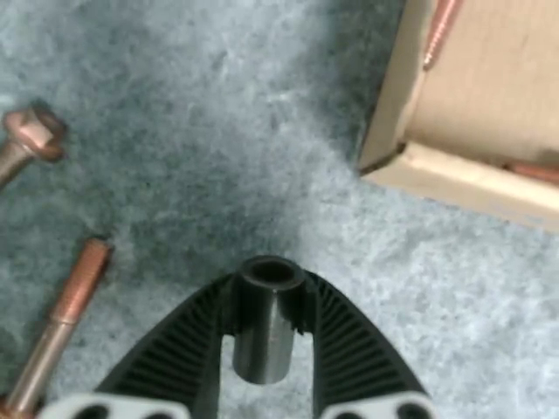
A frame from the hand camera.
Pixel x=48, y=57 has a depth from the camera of 5.2 inches.
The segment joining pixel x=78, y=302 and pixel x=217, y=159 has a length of 2.5 inches.
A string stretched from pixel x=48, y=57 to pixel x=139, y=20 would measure 1.3 inches.
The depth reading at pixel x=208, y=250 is 5.2 inches.
